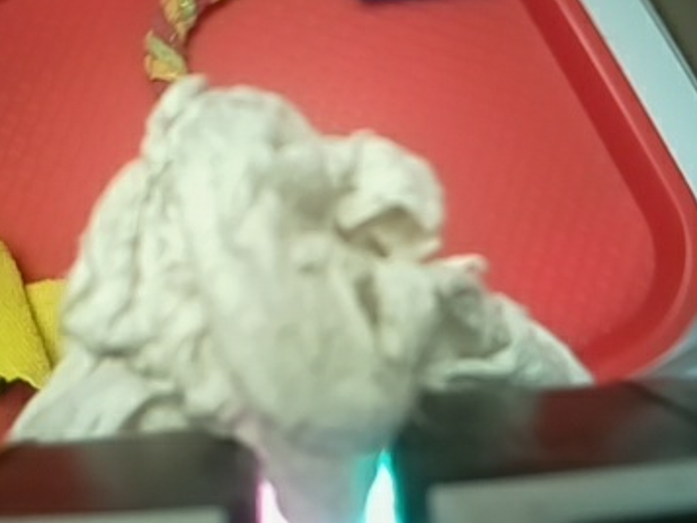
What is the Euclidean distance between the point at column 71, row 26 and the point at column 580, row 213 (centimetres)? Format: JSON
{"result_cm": 25}
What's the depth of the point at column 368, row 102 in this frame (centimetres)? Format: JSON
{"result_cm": 29}
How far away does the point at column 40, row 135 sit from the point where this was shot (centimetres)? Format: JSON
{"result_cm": 29}
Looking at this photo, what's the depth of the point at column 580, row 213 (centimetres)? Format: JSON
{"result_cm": 29}
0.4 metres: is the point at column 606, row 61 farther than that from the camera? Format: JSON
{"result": false}
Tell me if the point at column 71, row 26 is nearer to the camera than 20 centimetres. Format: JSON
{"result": false}
